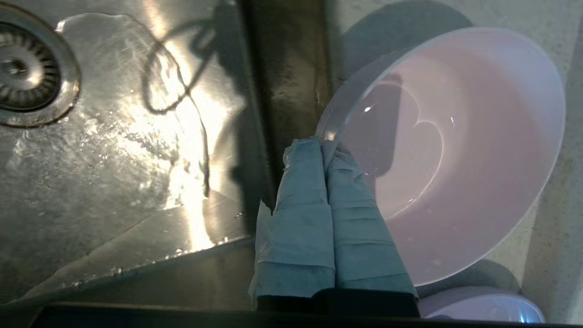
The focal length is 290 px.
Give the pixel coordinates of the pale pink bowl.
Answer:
(464, 150)

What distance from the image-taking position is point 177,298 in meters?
0.380

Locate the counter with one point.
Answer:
(546, 255)

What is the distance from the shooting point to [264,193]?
1.288 feet
